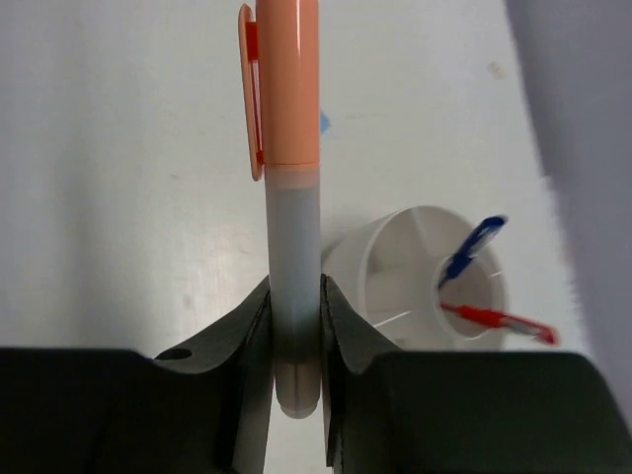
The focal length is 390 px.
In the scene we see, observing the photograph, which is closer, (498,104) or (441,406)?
(441,406)

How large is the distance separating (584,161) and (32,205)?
2.070 feet

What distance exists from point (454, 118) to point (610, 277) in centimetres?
29.4

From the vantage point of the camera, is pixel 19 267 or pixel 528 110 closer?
pixel 19 267

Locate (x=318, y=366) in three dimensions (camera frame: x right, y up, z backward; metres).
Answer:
(0.001, -0.036, -0.113)

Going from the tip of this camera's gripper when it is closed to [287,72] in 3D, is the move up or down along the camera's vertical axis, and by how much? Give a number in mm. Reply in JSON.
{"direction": "up", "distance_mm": 54}

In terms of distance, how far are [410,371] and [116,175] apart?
31.8 cm

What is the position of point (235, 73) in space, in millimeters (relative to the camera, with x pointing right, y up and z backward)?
(-76, 159, -362)

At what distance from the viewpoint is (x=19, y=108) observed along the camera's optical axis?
0.278 metres

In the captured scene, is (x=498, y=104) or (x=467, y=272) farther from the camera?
(x=498, y=104)

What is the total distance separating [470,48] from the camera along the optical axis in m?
0.532

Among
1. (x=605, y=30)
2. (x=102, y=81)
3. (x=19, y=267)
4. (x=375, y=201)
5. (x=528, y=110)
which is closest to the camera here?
(x=19, y=267)

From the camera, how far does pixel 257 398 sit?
84 mm

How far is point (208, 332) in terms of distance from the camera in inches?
3.57

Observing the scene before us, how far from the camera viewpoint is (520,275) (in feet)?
1.588

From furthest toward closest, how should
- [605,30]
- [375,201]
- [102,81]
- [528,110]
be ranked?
[528,110], [605,30], [375,201], [102,81]

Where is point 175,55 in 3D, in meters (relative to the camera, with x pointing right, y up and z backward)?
(-0.125, 0.166, -0.339)

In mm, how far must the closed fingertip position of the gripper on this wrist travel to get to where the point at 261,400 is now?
63

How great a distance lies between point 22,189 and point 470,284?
333mm

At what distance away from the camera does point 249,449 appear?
7.7cm

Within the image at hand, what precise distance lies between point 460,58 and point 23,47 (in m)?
0.485

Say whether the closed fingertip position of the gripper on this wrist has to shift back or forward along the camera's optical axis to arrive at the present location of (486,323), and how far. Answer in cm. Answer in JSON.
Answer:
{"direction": "forward", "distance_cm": 12.4}

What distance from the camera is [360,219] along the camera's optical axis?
0.391 m

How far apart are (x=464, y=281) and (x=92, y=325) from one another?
27.5cm

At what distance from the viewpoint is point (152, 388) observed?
0.128 feet

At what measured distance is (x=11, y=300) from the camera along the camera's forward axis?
254mm

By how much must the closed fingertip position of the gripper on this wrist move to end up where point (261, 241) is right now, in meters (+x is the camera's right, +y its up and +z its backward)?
(-0.042, 0.018, -0.190)
